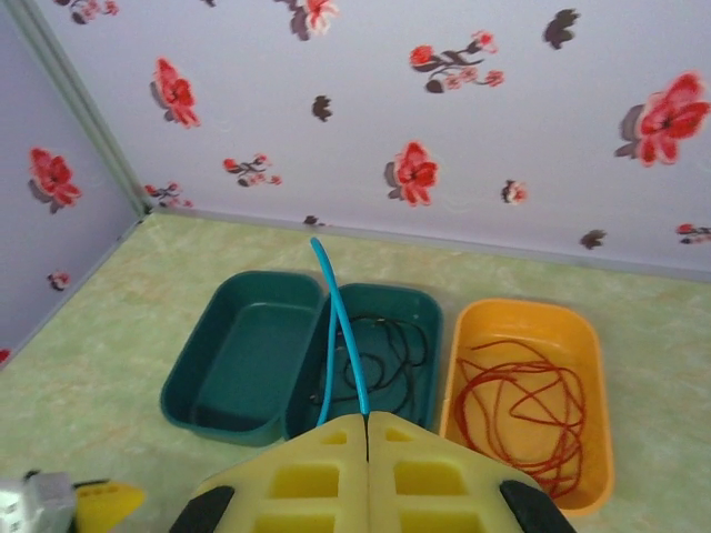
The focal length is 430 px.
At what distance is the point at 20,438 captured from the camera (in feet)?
1.89

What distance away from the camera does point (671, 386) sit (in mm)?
517

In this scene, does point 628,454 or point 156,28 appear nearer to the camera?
point 628,454

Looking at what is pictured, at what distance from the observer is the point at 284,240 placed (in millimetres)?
788

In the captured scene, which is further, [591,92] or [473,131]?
[473,131]

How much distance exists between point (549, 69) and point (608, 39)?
0.214ft

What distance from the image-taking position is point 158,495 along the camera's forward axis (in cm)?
50.3

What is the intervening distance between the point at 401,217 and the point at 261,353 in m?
0.33

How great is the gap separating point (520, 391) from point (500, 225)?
0.929 ft

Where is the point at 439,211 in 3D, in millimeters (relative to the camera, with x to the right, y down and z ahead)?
(135, -93, 724)

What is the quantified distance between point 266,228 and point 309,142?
197 mm

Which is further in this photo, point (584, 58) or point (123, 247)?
point (123, 247)

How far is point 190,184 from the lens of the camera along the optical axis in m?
0.87

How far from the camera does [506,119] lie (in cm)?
58.1

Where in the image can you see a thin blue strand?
(347,337)

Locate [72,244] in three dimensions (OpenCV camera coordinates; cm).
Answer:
(-55.0, -4.3, 82.4)

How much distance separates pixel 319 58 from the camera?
60.1 centimetres

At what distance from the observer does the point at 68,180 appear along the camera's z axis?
2.607 ft
